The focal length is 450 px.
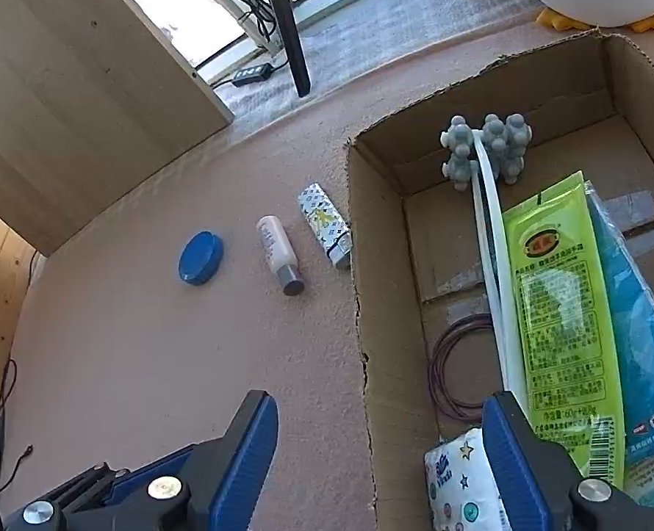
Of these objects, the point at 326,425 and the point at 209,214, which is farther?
the point at 209,214

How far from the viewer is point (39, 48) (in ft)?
1.448

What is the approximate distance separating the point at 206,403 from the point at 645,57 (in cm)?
36.2

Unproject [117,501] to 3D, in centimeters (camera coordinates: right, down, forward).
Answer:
(-10.5, 11.1, 18.1)

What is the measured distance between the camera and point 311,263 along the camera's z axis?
1.069 ft

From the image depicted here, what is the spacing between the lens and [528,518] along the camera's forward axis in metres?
0.070

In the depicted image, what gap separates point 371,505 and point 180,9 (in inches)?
24.15

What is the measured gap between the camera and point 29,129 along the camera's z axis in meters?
0.546

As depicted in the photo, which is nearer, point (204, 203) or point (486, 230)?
point (486, 230)

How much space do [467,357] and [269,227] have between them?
0.185 meters

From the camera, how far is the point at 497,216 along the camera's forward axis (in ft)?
0.620

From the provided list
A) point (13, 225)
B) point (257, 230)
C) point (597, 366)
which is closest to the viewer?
point (597, 366)

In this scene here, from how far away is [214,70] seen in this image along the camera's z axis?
602 mm

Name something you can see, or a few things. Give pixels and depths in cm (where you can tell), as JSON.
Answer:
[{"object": "blue round lid", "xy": [199, 258], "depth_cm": 39.7}, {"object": "tissue pack", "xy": [470, 529], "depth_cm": 13.6}, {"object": "blue packet", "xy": [646, 353], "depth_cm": 13.0}, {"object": "patterned lighter", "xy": [324, 225], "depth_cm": 32.0}, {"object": "thin ring", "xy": [453, 367]}, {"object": "small pink bottle", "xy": [280, 255], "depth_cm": 32.3}]

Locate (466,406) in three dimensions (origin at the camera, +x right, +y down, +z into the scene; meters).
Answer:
(0.068, 0.070, 0.209)

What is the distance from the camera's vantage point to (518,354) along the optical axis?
17.5cm

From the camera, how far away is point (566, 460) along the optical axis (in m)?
0.078

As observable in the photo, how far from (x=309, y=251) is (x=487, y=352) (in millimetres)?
159
